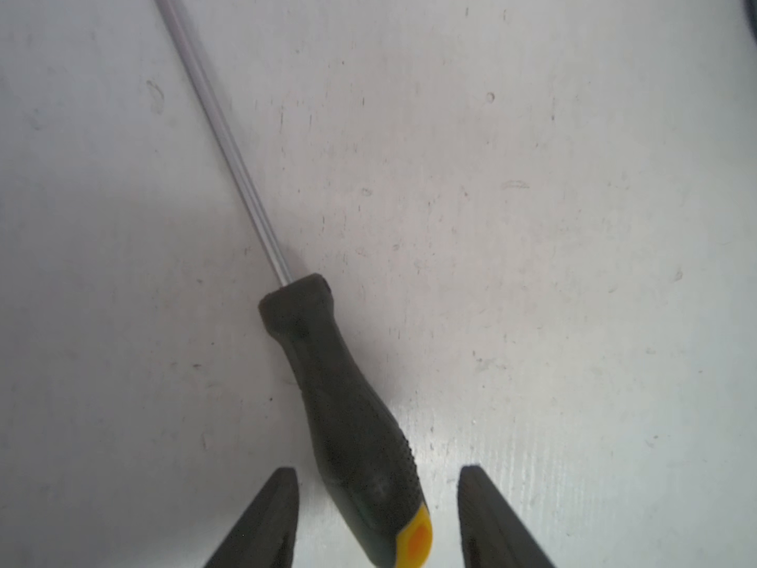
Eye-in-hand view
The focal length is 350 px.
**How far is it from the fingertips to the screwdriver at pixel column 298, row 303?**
0.044 m.

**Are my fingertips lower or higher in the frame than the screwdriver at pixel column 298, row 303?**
Lower.

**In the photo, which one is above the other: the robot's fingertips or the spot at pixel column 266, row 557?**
The robot's fingertips.

